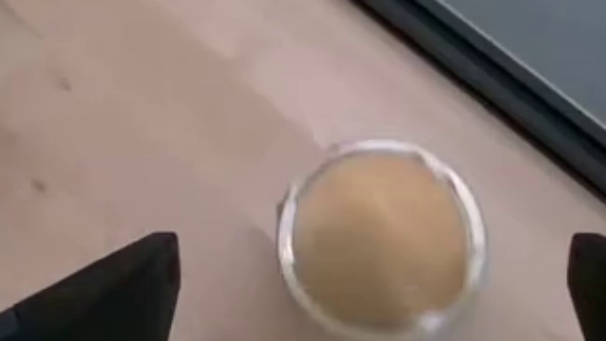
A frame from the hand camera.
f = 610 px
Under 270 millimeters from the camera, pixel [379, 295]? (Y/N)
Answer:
Y
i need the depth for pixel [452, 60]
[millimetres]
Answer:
It's roughly 269 millimeters from the lens.
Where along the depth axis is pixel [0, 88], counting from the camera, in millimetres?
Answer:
It's roughly 294 millimeters from the lens.
